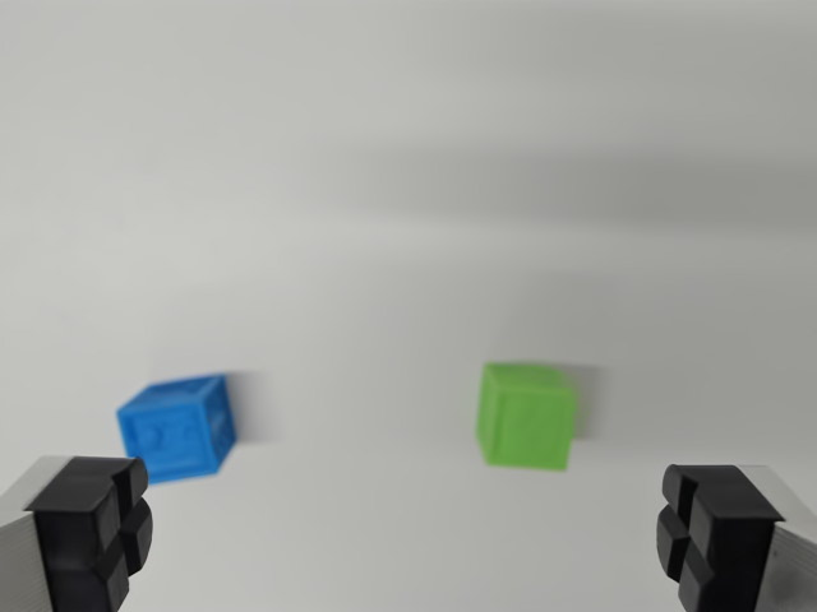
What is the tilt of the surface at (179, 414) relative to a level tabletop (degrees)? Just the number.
1
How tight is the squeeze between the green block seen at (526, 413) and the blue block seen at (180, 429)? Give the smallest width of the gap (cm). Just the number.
17
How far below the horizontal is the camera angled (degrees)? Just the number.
79
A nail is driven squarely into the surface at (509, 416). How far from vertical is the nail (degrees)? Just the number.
2
